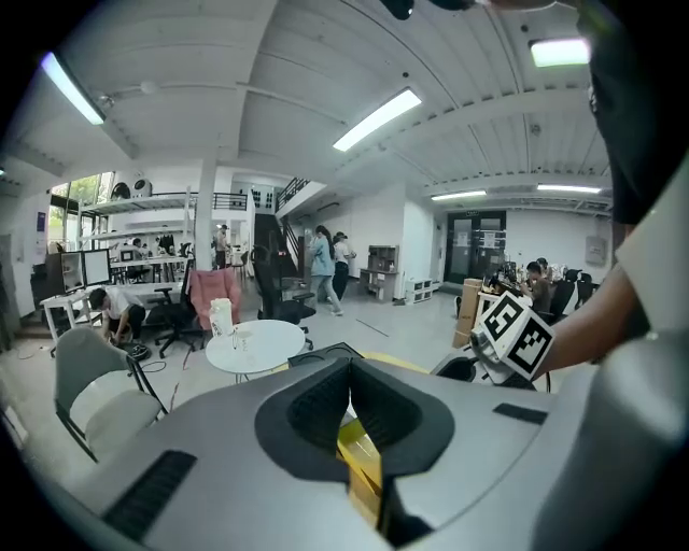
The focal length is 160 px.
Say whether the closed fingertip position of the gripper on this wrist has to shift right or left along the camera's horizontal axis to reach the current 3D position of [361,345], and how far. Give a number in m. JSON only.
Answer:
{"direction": "right", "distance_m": 0.181}

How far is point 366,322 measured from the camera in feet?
8.720

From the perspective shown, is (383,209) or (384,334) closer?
(384,334)

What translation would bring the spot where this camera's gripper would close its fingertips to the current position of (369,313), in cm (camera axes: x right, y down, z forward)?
(43.9, 64.9, 291.5)

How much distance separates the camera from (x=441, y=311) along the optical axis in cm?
305.3

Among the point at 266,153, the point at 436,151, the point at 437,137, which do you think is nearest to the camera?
the point at 437,137

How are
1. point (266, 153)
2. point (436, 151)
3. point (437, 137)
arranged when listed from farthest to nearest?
point (266, 153), point (436, 151), point (437, 137)

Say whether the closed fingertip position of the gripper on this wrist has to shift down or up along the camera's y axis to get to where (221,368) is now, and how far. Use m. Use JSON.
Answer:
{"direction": "down", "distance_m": 0.304}

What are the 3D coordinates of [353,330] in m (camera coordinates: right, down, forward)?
(0.111, 0.812, 2.362)

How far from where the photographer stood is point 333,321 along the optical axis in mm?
2667

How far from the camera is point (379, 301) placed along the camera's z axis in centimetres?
369.1

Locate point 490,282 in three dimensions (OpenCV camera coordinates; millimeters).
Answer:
(1694, 67, 1549)

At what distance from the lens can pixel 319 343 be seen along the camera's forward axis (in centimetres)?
196.6

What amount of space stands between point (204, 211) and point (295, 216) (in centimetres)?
376.3

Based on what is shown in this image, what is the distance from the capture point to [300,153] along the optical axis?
2.422 metres

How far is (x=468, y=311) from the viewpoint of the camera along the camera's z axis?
1604mm

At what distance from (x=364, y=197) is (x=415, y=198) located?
1342 millimetres

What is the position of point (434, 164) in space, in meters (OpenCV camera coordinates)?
(1.612, -2.068, 2.417)

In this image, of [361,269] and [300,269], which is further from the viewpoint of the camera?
[300,269]

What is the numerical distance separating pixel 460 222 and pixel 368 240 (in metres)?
3.054

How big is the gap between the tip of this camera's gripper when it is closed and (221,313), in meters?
0.824

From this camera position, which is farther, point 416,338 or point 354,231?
point 354,231

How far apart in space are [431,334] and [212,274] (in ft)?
10.794

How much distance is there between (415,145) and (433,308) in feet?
10.188

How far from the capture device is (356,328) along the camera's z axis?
2.425 meters

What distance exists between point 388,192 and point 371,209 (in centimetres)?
61.8

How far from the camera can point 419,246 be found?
12.427ft
